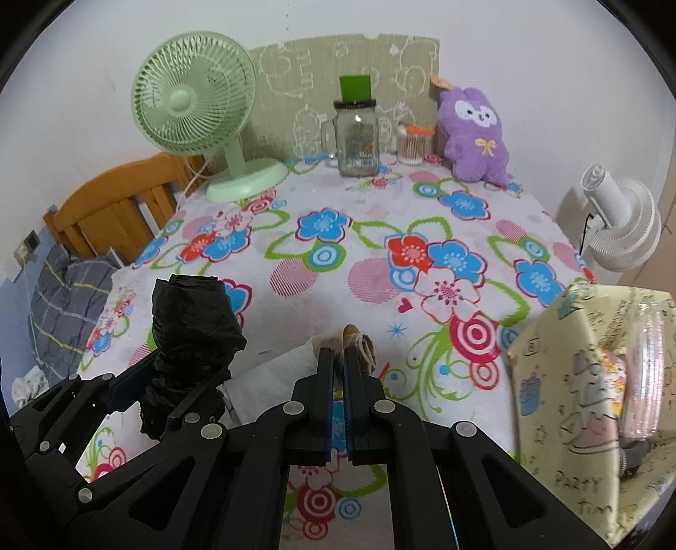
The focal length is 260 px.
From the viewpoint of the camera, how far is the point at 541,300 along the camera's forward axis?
0.218 m

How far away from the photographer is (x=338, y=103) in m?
0.340

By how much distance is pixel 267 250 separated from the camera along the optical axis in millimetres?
311

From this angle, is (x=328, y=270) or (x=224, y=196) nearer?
(x=328, y=270)

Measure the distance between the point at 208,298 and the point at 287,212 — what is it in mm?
281

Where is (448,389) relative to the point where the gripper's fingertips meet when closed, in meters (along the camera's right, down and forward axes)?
(0.086, 0.040, 0.048)

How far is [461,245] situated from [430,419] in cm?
20.9

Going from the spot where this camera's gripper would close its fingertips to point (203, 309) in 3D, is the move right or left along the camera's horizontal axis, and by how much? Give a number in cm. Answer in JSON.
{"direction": "left", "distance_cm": 6.4}

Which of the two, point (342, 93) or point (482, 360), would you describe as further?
point (342, 93)

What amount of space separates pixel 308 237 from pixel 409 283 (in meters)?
0.141

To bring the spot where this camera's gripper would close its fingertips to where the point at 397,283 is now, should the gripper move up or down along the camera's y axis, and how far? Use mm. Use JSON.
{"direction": "up", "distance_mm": 43}

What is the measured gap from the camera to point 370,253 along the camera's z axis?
0.939 feet

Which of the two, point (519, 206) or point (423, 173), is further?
point (423, 173)

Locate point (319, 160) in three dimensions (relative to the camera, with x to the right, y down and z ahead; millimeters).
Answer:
(-35, -279, 512)

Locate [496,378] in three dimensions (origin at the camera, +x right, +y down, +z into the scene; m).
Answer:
(0.131, 0.072, 0.175)

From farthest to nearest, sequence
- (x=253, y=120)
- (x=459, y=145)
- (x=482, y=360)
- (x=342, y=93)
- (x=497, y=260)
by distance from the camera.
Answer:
(x=253, y=120)
(x=459, y=145)
(x=342, y=93)
(x=497, y=260)
(x=482, y=360)

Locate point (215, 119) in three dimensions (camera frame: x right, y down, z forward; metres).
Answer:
(-0.173, -0.245, 0.286)

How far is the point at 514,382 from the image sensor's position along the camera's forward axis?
0.162 meters

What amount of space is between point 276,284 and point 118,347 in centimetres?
22.0

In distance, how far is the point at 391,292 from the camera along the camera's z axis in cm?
24.7

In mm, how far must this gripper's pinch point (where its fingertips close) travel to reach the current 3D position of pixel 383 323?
104

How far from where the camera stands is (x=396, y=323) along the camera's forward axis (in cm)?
22.4

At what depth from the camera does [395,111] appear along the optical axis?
1.461 feet

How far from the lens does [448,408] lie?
0.547 ft

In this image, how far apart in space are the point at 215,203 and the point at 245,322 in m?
0.301

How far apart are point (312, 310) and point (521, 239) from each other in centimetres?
29.1

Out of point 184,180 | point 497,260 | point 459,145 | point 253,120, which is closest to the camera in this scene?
point 497,260
